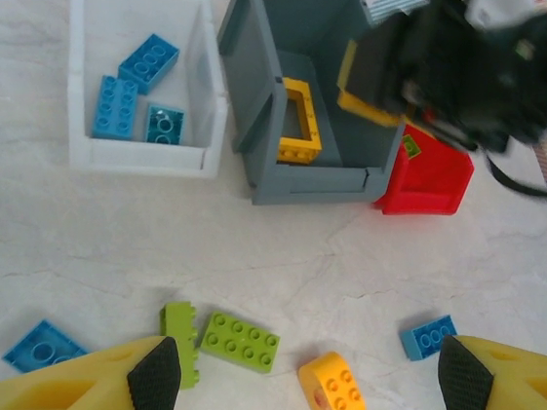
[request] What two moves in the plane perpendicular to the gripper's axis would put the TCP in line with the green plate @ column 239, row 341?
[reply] 56 millimetres to the left, 164 millimetres down
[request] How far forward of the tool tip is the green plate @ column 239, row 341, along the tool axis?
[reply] ~172 millimetres
